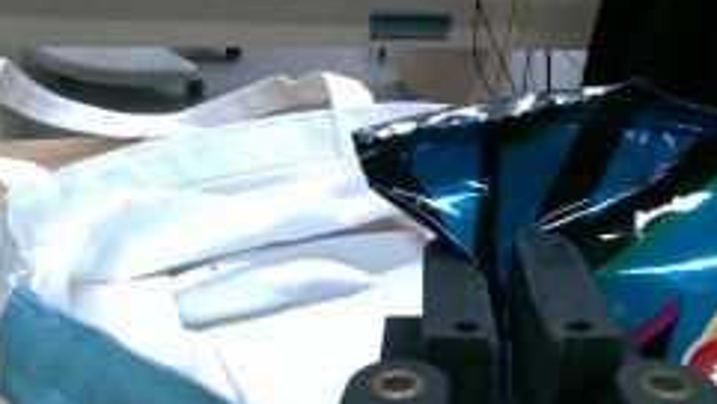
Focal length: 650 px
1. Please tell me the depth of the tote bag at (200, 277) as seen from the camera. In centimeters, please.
Looks like 33.4 cm.
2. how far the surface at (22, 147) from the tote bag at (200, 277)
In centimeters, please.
Roughly 21.3 cm.
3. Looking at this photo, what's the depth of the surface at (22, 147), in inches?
18.4 in, roughly.
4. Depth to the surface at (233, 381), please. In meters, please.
It's roughly 0.288 m from the lens.
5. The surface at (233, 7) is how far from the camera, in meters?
1.448 m from the camera.
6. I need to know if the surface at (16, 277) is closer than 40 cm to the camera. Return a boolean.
True
